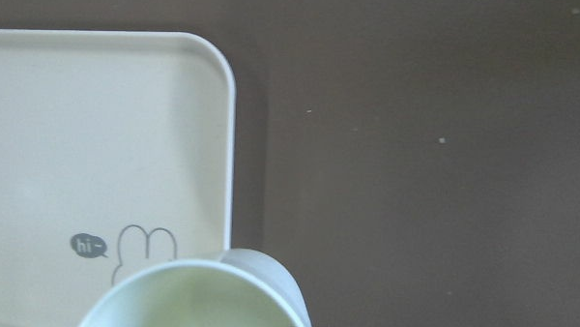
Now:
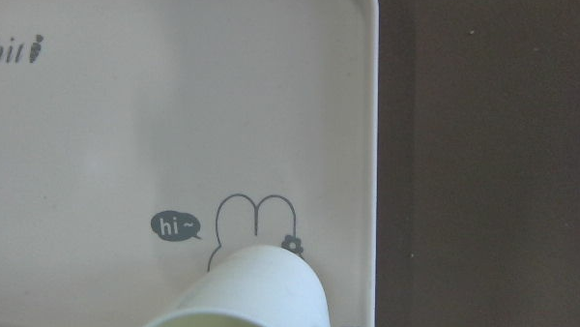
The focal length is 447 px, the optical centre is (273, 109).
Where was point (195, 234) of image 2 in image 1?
[103, 253]
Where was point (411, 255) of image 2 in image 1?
hidden
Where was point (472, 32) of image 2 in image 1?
[308, 112]
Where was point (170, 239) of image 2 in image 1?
[85, 256]
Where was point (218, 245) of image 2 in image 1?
[120, 263]
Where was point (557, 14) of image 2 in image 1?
[371, 103]
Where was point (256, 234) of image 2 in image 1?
[147, 257]
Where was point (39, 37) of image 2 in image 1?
out of view
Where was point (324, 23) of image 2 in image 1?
[200, 95]
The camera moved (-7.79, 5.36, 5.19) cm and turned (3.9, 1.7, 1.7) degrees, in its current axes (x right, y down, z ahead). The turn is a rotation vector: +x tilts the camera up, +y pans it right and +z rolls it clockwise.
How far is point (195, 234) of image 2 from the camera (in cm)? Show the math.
In image 1: (103, 253)
Lens distortion: small
With the camera's turn undone = (103, 253) rotated by (-3.9, -1.7, -1.7) degrees = (88, 295)
Shift in x = 88 - 195 = -107 px
Pixels from centre = 88 - 273 = -185 px
Depth = (focal length · move right - pixels from centre · move ahead) / shift = (447 · (-7.79) - (-185) · 5.19) / (-107) = (-3482.13 - (-960.15)) / (-107) = -2521.98 / (-107) = 23.6 cm
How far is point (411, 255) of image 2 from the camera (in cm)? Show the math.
In image 1: hidden, so can't triangulate
Estimated depth ≈ 20.9 cm
